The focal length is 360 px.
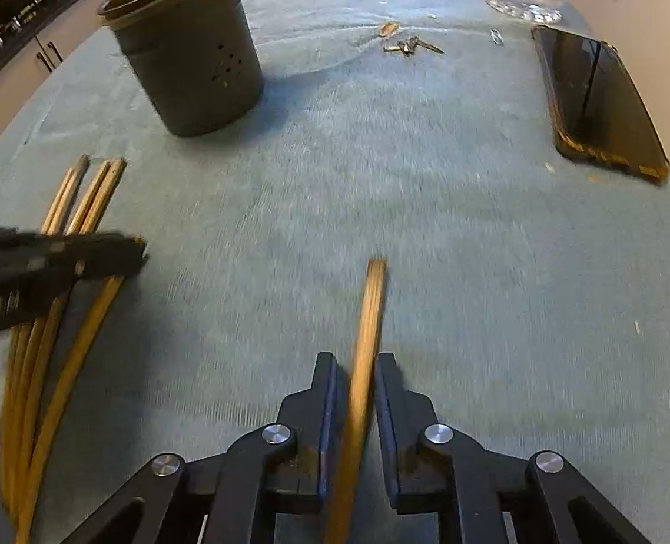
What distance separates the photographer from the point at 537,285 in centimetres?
13.0

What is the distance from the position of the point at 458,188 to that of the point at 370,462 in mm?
121

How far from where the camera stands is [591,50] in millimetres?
188

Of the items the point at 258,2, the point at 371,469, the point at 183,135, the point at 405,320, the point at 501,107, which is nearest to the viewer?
the point at 371,469

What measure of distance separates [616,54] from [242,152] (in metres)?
0.296

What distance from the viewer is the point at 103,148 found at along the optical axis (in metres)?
0.217

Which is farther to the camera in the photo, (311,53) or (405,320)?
(311,53)

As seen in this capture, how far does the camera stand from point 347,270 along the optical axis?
5.71 inches

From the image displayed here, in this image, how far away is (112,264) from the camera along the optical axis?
134 mm

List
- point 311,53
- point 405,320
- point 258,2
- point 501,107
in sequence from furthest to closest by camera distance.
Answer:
point 258,2
point 311,53
point 501,107
point 405,320

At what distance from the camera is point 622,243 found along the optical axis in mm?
130

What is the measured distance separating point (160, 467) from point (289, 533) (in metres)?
0.066

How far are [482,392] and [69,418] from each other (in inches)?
7.28

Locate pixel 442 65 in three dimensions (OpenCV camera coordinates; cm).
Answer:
(6.9, -13.5, 20.2)

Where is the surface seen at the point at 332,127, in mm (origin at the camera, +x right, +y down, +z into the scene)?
(-2, -78, 185)

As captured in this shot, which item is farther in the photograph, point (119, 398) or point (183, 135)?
point (183, 135)

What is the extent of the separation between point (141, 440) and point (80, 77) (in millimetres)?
422

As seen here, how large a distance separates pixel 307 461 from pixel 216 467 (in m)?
0.021

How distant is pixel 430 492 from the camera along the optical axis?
0.209 ft

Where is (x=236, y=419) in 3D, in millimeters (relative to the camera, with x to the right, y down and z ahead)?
(-37, 55, 124)

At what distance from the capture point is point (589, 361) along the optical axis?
0.112 meters

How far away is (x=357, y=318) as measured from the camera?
13.5 centimetres

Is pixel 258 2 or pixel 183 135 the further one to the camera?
pixel 258 2
